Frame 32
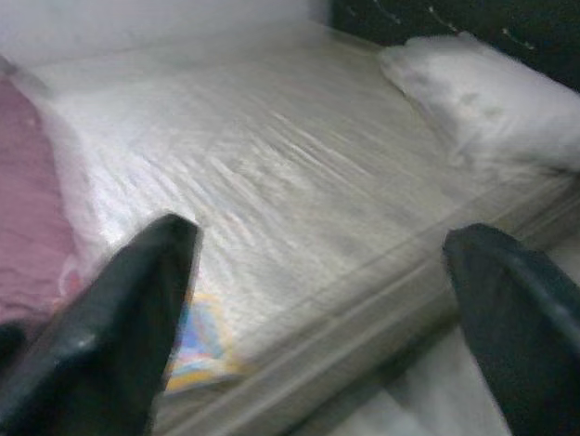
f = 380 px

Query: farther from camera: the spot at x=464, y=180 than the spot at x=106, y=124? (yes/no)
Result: No
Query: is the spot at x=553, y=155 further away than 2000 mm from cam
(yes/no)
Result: No
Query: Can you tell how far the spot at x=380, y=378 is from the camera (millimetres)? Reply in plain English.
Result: Its depth is about 902 mm.
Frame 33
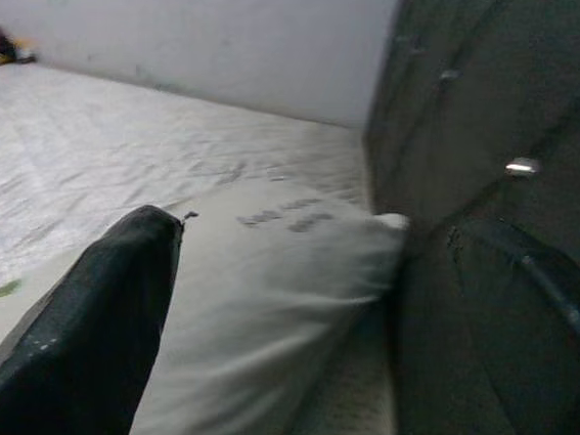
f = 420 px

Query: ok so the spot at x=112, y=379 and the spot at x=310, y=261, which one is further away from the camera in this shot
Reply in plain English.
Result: The farther one is the spot at x=310, y=261.
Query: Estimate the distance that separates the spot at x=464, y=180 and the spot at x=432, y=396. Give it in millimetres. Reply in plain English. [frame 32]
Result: It's about 495 mm.
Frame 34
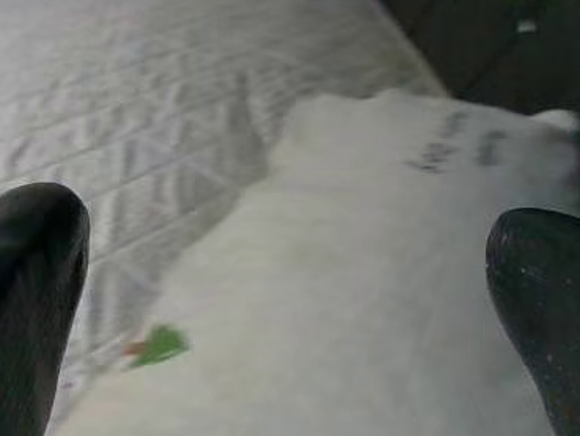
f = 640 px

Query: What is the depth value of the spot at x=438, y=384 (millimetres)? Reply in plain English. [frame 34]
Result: Depth: 389 mm.
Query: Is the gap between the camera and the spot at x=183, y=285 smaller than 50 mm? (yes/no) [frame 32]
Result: No
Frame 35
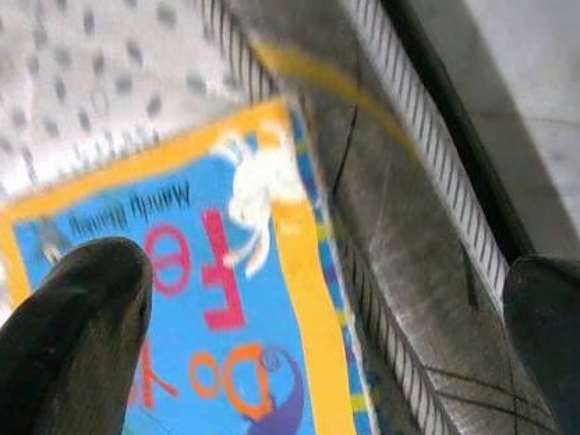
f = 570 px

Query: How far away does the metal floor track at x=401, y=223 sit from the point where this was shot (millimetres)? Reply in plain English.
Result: That's 202 mm.
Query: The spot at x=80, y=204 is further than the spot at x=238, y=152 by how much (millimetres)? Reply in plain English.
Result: 39 mm behind.
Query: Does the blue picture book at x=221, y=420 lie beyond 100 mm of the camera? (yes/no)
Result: Yes
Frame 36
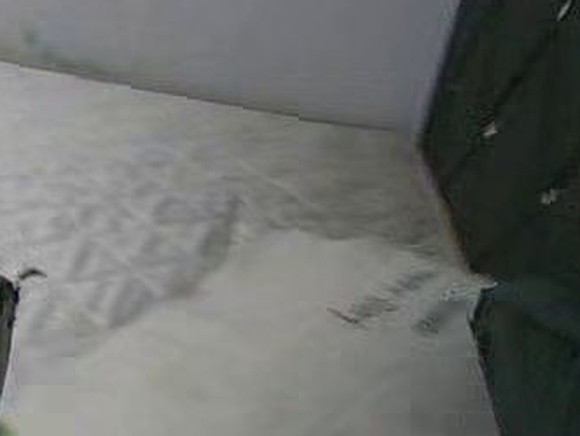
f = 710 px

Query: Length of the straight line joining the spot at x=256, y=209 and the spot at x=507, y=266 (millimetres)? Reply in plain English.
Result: I'd say 375 mm.
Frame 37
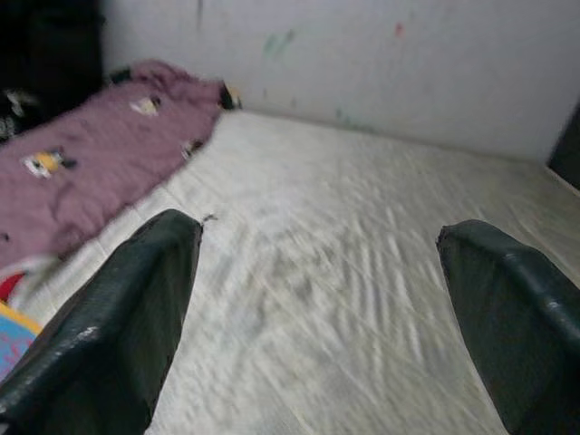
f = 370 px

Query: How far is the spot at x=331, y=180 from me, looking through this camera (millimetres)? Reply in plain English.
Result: 1052 mm or so.
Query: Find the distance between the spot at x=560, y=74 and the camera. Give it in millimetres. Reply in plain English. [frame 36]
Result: Approximately 872 mm.
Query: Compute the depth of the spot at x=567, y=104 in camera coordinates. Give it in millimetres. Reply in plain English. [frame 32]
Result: Around 842 mm.
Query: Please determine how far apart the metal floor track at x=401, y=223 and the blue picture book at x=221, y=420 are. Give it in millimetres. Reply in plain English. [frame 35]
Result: It's about 96 mm.
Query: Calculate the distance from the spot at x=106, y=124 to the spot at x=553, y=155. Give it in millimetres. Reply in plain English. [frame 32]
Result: 1118 mm or so.
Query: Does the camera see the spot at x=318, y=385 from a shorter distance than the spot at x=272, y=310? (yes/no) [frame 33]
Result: No
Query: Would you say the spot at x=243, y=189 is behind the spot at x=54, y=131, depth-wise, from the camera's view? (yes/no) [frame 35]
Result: No
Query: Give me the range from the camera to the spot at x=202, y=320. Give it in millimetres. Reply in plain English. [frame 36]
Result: It's roughly 536 mm from the lens.
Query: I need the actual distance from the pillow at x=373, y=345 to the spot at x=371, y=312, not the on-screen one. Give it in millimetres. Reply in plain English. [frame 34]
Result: approx 26 mm
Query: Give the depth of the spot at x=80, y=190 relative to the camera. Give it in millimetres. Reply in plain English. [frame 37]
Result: 778 mm or so.
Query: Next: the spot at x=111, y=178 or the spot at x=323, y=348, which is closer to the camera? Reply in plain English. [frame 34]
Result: Going with the spot at x=323, y=348.
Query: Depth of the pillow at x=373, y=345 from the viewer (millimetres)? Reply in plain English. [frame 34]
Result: About 407 mm from the camera.
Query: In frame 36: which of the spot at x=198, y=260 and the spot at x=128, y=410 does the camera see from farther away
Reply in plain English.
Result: I'd go with the spot at x=198, y=260.
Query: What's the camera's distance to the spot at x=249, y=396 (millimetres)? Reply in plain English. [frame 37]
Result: I'd say 464 mm.
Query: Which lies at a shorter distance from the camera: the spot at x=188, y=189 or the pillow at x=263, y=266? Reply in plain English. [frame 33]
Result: The pillow at x=263, y=266 is in front.
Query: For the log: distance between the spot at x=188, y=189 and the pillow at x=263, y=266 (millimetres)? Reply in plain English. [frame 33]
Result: Straight line: 506 mm.
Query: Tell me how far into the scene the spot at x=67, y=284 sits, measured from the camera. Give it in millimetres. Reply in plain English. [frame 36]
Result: Its depth is about 801 mm.
